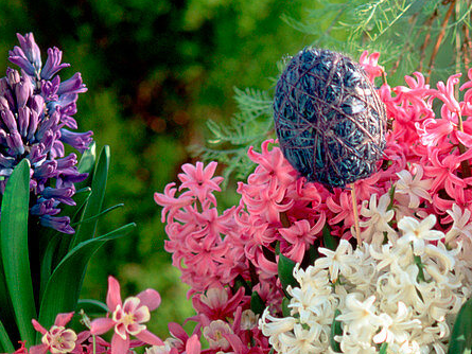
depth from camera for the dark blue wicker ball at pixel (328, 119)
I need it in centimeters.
99.1

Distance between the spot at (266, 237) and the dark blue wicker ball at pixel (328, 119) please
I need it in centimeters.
13.5

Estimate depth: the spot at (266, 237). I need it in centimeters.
109.8

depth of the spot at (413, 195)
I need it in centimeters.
105.5

